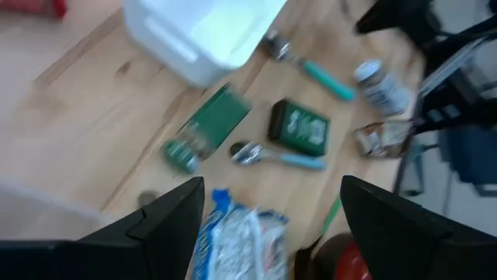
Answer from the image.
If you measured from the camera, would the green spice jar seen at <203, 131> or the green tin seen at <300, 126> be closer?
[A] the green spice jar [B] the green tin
A

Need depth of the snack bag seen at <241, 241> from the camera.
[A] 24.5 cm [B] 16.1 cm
A

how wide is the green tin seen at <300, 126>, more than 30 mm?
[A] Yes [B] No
A

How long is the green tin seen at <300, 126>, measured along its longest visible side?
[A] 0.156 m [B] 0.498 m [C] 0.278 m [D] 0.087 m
D

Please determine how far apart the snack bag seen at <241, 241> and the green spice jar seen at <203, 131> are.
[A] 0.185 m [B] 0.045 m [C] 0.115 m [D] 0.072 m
C

